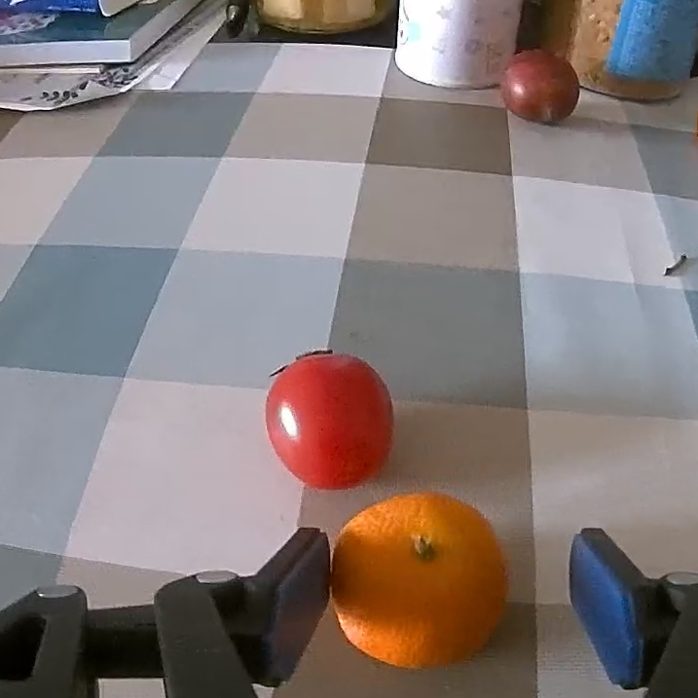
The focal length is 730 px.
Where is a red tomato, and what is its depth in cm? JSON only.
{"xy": [326, 410], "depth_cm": 18.5}
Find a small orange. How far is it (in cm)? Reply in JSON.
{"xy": [418, 576], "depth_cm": 14.1}
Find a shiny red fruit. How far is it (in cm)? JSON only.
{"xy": [536, 80], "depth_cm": 32.5}
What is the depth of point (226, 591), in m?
0.102
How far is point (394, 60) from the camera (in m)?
0.381
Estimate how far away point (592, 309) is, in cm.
26.0
